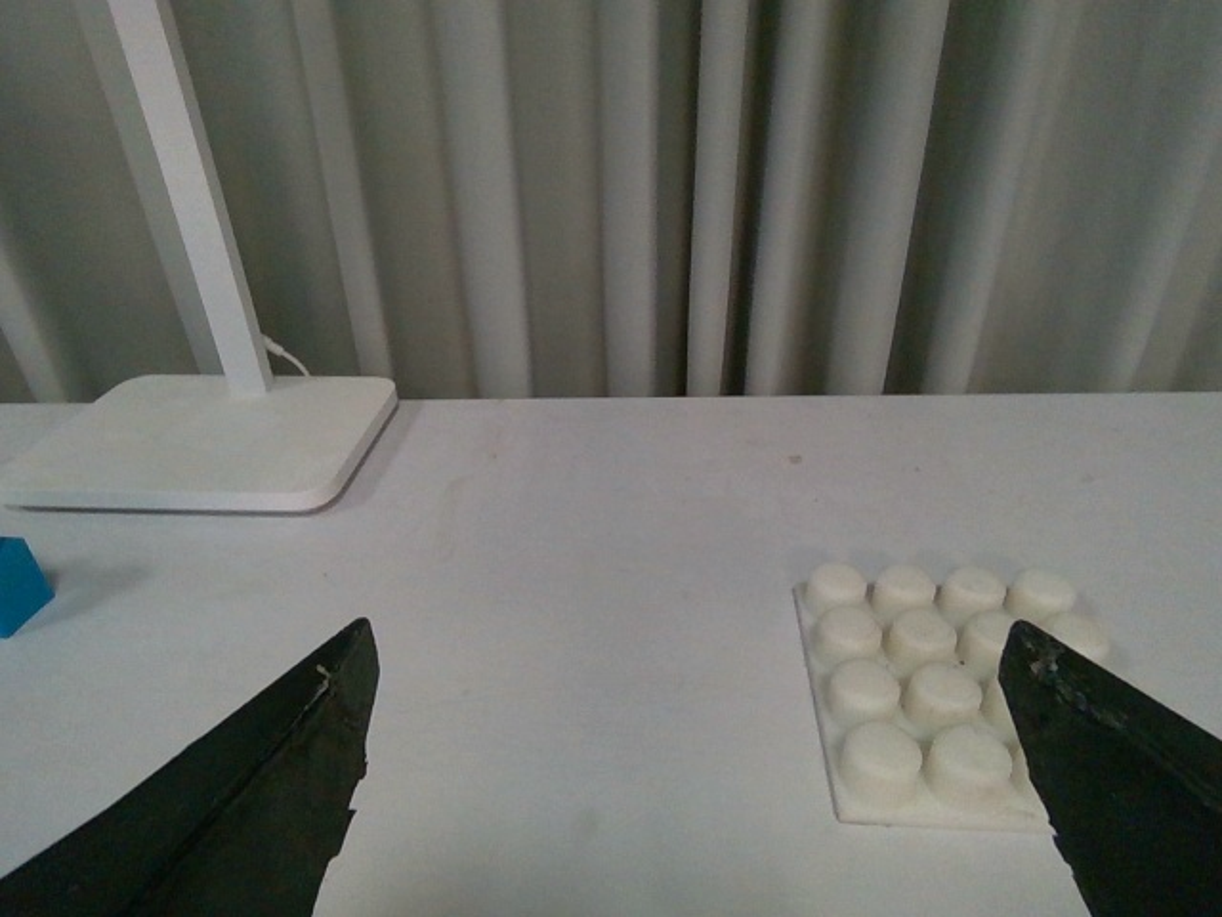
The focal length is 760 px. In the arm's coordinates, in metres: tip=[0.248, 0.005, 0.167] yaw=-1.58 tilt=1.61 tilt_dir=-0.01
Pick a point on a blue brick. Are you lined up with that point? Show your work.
Blue brick: at (16, 583)
Going straight down, the gripper lands: below the image
Gap right in the image ≈ -0.295 m
Gap up in the image ≈ 0.208 m
Image right, in the arm's axes = (cos(yaw), sin(yaw)) = (cos(-1.58), sin(-1.58)) = (-0.009, -1.000)
Image up, in the arm's axes = (-sin(yaw), cos(yaw)) = (1.000, -0.009)
Move = gap right × image right + gap up × image up = -0.295 × (-0.009, -1.000) + 0.208 × (1.000, -0.009) = (0.211, 0.293) m
New position = tip + move = (0.248, 0.005) + (0.211, 0.293) = (0.459, 0.298) m
Length of the move = √(0.211² + 0.293²) = 0.361 m
Lined up (within 0.02 m)? 0.361 ≥ 0.02, so no
